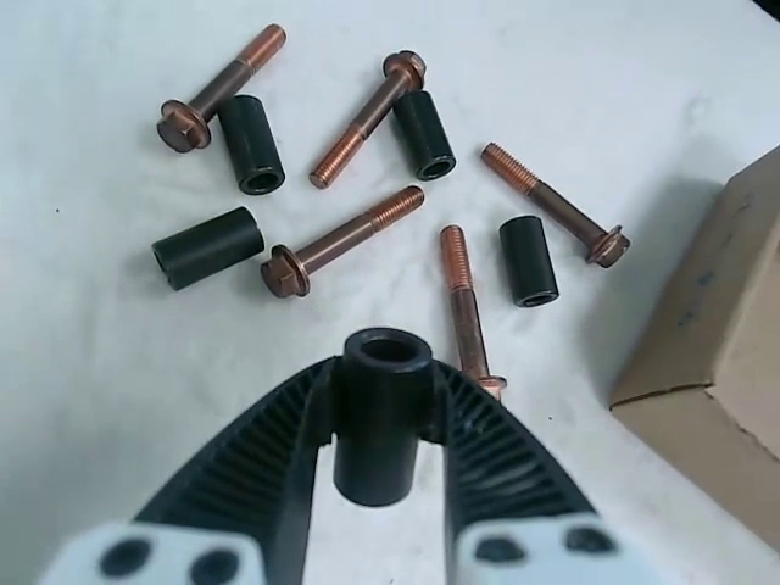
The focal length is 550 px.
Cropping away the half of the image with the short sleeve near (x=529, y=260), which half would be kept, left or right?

left

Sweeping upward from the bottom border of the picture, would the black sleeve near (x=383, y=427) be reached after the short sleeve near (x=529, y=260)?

no

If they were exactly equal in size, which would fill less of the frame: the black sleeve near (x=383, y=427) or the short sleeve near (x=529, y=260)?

the short sleeve

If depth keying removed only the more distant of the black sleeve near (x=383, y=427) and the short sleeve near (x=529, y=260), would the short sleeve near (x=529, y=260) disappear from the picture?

yes

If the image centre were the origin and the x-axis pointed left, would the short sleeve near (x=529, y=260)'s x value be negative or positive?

negative

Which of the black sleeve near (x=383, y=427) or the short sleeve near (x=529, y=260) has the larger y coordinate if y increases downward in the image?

the black sleeve

